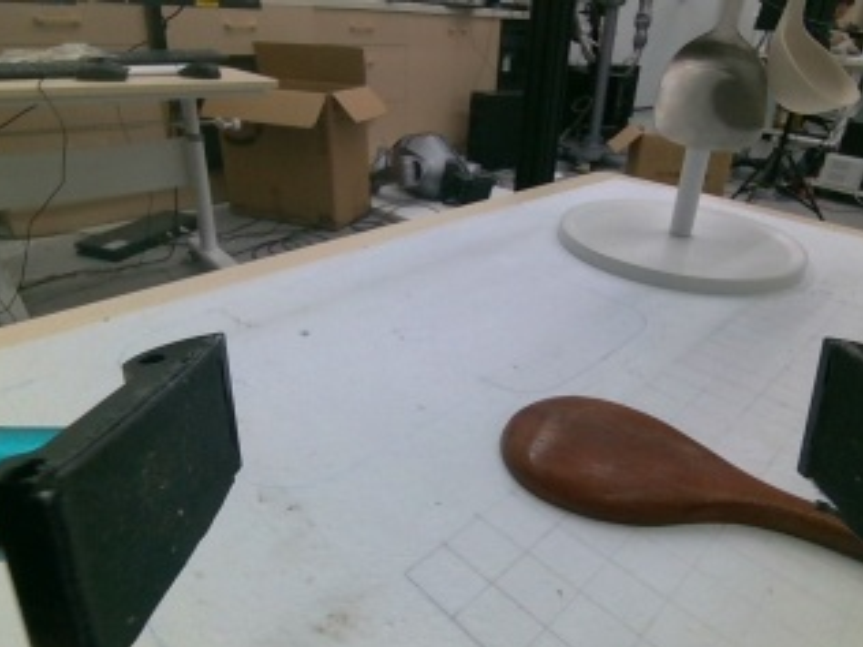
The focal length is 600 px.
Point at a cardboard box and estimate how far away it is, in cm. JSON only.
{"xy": [296, 156], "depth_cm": 224.6}
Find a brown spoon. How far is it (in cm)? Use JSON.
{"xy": [593, 454], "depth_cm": 24.9}
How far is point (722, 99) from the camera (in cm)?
41.4
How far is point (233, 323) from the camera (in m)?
0.362
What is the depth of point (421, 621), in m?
0.192
